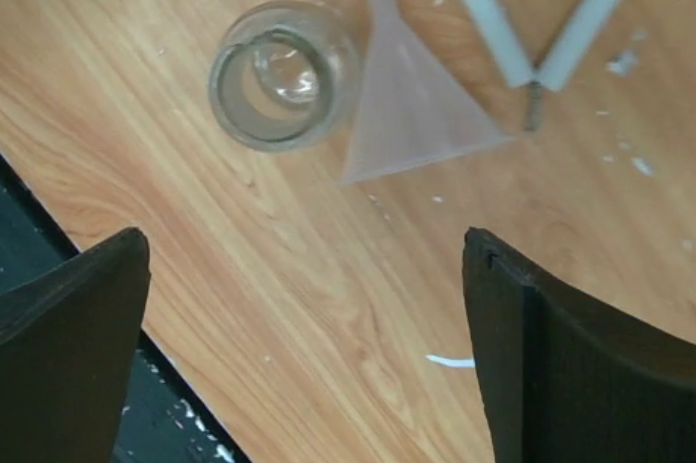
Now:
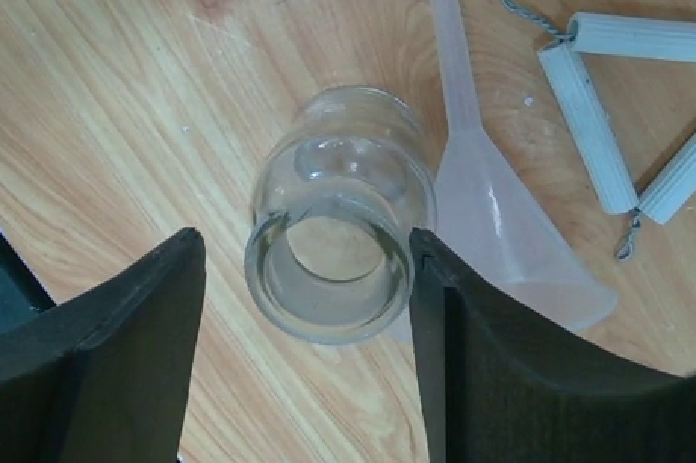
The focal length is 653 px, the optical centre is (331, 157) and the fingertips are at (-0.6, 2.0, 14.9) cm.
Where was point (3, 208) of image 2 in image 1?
[9, 138]
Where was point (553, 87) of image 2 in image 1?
out of view
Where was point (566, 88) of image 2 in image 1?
out of view
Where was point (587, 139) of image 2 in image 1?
[486, 25]
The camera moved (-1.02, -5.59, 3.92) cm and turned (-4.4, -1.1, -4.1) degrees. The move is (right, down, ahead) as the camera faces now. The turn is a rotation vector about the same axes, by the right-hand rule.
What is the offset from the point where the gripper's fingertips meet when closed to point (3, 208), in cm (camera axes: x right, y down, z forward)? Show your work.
Match in image 1: (9, 138)
Lens distortion: small
Corrected for the turn = (9, 138) rotated by (4.4, 1.1, 4.1) degrees = (26, 66)
Disparity in y = 66 - 208 = -142 px
Pixels from centre = 66 - 157 = -91 px
Depth = (focal length * move down - pixels from centre * move ahead) / disparity = (653 * (-5.59) - (-91) * 3.92) / (-142) = (-3650.27 - (-356.72)) / (-142) = -3293.55 / (-142) = 23.2 cm
Right of the camera = (x - centre x) * depth / focal length = (3 - 331) * 23.2 / 653 = -11.7 cm
Down from the camera = (y - centre y) * depth / focal length = (208 - 157) * 23.2 / 653 = 1.8 cm
From the fingertips = (right, down, depth) - fingertips = (-11.7, 1.8, 23.2) - (-0.6, 2.0, 14.9) = (-11.1, -0.2, 8.3) cm
Between the fingers? no
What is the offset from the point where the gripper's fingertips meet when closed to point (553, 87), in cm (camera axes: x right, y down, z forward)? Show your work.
Match in image 1: out of view, so can't triangulate
Depth: about 18.6 cm
Right of the camera = (x - centre x) * depth / focal length = (553 - 331) * 18.6 / 653 = 6.3 cm
Down from the camera = (y - centre y) * depth / focal length = (87 - 157) * 18.6 / 653 = -2.0 cm
From the fingertips = (right, down, depth) - fingertips = (6.3, -2.0, 18.6) - (-0.6, 2.0, 14.9) = (6.9, -4.0, 3.7) cm
Between the fingers? no
